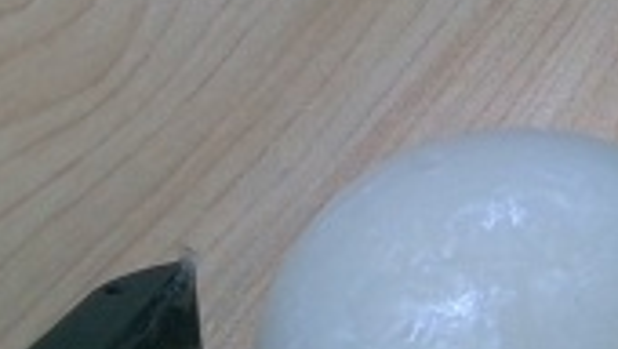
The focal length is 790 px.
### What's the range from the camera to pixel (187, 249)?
Around 13.4 cm

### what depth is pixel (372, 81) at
Around 14.5 cm

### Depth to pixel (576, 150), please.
Around 8.1 cm

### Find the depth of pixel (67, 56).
Around 15.7 cm

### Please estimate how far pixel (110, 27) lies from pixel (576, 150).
Around 10.4 cm

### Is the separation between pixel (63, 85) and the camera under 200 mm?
Yes

